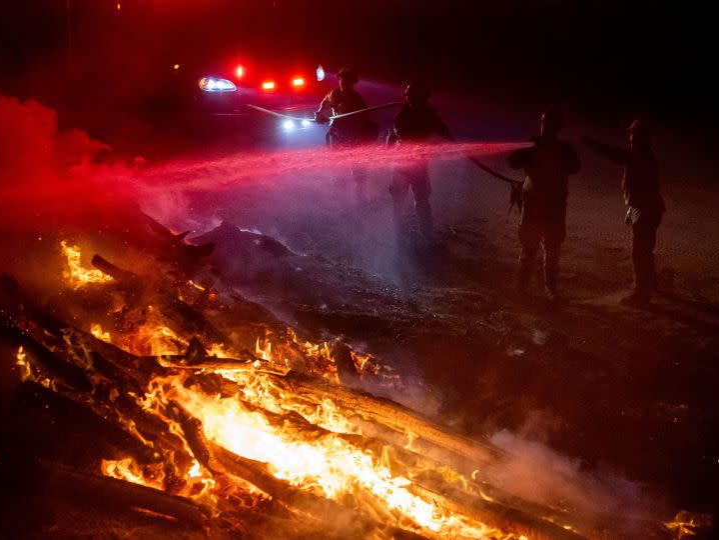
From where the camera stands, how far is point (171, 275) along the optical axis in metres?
6.08

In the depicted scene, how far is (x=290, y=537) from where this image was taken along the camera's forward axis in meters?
3.28

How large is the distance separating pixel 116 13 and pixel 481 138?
8.24 metres

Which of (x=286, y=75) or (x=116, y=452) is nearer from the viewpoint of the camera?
(x=116, y=452)

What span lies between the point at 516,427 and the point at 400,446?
51.4 inches

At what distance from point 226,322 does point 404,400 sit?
1.69 metres

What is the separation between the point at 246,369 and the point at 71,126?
8.18 meters

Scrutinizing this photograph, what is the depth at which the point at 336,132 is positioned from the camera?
32.2ft

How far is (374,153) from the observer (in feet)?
32.2

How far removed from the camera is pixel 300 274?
26.2ft

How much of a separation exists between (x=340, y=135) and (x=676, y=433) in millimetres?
6622

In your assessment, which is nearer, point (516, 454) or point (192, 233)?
point (516, 454)

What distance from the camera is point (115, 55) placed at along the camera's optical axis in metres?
11.3

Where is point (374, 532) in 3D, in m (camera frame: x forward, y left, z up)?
(3.28, -0.08, -1.35)

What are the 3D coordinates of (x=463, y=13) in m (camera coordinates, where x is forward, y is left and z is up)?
(22.61, -3.70, 9.07)

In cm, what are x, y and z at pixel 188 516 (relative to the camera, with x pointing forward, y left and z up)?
(337, 90, -130)

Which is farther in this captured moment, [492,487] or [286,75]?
[286,75]

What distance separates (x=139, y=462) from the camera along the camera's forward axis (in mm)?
3748

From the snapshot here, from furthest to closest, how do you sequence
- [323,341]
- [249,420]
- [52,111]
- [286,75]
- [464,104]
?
[464,104], [286,75], [52,111], [323,341], [249,420]

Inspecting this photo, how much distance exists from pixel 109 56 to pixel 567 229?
840 cm

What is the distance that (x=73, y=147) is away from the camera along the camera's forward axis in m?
9.56

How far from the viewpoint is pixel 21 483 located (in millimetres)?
3547

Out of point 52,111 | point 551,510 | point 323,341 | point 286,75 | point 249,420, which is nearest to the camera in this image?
point 551,510
